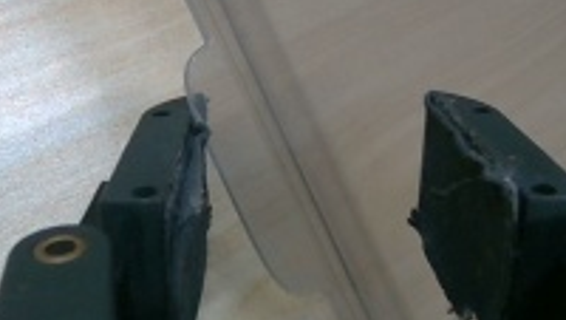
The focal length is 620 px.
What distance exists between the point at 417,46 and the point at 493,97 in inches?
0.99

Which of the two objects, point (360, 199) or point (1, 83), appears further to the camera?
point (360, 199)

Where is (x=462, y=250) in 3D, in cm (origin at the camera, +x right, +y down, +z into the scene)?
(2.4, 1.2, 8.6)

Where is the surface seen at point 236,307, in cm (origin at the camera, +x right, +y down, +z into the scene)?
(-0.8, 2.6, 11.3)

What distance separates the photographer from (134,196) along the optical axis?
0.227ft

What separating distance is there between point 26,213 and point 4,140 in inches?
0.53

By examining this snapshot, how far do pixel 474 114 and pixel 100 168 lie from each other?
0.064m

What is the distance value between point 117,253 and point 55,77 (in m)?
0.054

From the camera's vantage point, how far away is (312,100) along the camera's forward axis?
0.444ft

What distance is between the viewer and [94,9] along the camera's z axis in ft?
0.389

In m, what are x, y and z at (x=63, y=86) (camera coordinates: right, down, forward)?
(-0.040, -0.014, 0.111)

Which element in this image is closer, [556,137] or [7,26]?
[7,26]

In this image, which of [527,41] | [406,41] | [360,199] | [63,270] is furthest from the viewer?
[527,41]

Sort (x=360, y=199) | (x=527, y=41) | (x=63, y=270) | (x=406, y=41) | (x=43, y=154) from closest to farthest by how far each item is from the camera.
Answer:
1. (x=63, y=270)
2. (x=43, y=154)
3. (x=360, y=199)
4. (x=406, y=41)
5. (x=527, y=41)

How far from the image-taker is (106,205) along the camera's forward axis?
2.68 inches

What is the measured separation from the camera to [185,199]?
0.079 meters

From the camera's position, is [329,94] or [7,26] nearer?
[7,26]

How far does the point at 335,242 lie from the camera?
127mm

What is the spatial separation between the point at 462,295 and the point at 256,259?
43 mm

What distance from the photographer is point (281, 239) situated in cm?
12.1

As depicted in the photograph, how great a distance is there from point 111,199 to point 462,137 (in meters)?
0.048

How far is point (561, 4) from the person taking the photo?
0.190 metres

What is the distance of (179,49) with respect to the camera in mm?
124
